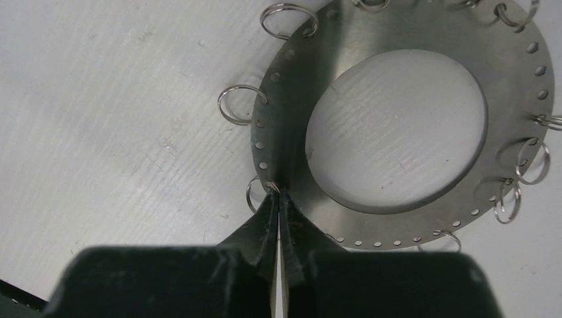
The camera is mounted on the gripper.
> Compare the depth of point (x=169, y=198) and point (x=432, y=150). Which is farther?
point (x=169, y=198)
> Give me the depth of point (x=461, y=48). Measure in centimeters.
roughly 12.0 cm
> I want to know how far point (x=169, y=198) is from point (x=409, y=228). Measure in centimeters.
roughly 14.2 cm
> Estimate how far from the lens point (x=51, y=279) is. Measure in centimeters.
roughly 21.3 cm
